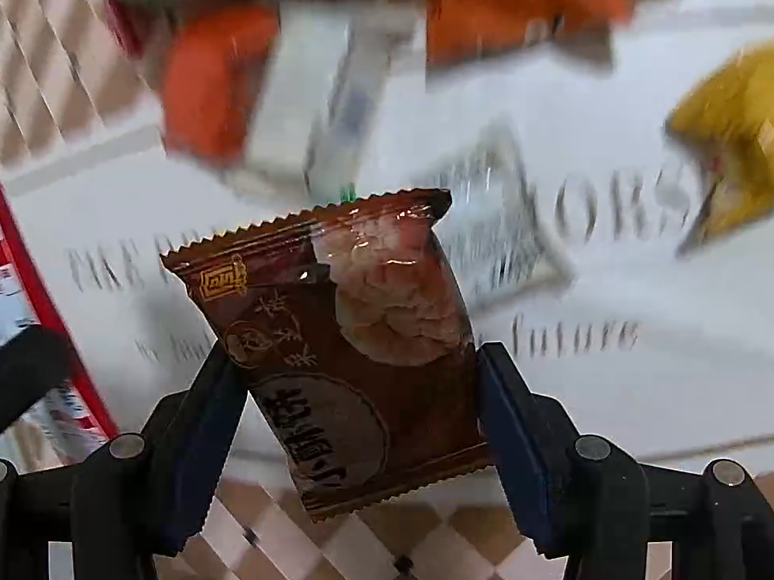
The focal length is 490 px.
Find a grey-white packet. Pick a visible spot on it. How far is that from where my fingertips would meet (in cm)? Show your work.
Where the fingertips would meet: at (361, 361), depth ≈ 12.9 cm
Grey-white packet: at (505, 211), depth ≈ 22.5 cm
Ahead = object depth - fingertip depth = 22.5 - 12.9 = 9.6 cm
Right of the fingertips ≈ 6.9 cm
Down from the fingertips ≈ -4.3 cm
Distance = √(ahead² + right² + down²) = √(9.6² + 6.9² + (-4.3)²) = 12.6 cm
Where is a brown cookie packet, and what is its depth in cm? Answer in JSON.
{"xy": [354, 330], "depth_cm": 10.4}
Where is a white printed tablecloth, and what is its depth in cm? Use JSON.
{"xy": [758, 322], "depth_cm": 17.5}
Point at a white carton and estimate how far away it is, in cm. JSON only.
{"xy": [307, 100], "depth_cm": 26.2}
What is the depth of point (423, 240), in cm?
10.3
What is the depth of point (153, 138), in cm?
30.4
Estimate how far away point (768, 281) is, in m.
0.173
